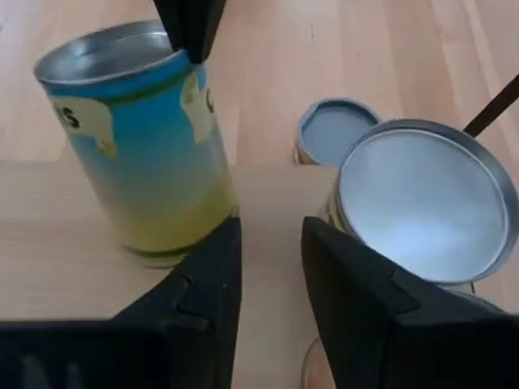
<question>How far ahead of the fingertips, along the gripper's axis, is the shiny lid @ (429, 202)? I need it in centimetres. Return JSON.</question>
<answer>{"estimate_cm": 4.1}</answer>
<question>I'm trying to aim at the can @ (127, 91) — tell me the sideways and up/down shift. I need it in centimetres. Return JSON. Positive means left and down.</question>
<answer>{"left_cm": 4.9, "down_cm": -3.3}</answer>
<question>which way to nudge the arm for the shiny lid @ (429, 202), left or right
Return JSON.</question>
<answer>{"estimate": "right"}</answer>
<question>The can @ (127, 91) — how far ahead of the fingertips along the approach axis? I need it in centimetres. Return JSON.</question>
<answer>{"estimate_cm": 4.2}</answer>
